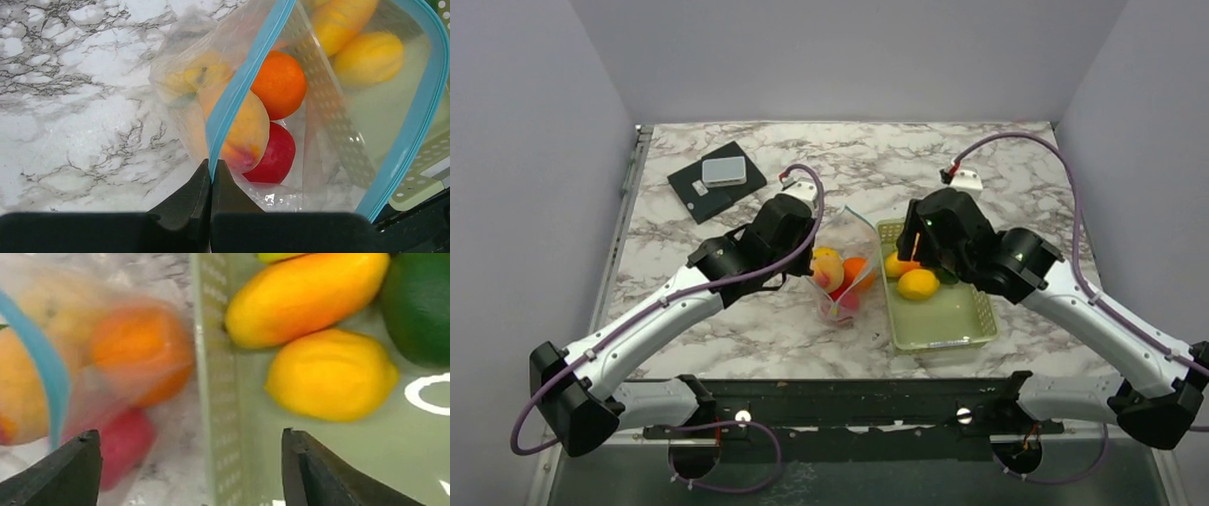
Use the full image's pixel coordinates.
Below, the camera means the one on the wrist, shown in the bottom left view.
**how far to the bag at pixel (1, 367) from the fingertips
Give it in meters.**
0.194 m

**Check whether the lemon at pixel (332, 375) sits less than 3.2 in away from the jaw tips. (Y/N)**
N

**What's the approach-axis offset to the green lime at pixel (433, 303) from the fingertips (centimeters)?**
13.9 cm

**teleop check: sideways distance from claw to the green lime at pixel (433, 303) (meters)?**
right: 0.141 m

